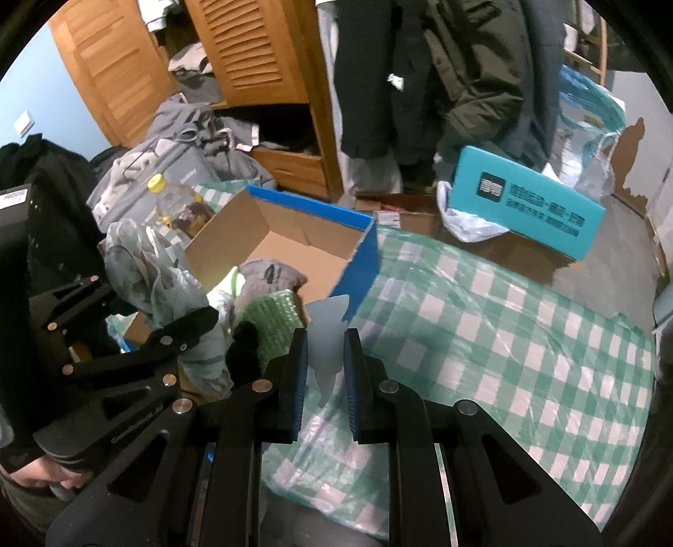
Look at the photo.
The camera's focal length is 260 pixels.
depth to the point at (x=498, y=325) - 29.7 centimeters
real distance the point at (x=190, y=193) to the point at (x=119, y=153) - 69.8 centimeters
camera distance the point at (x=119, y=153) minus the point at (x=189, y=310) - 51.9 centimeters
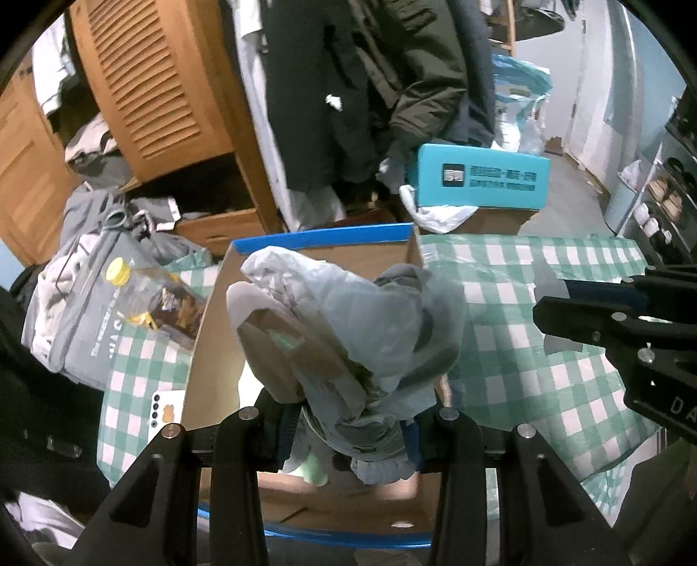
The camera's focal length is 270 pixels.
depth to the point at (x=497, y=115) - 42.9 centimeters
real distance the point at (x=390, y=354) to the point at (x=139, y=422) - 45.0 centimeters
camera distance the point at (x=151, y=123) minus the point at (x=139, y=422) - 17.3 centimeters
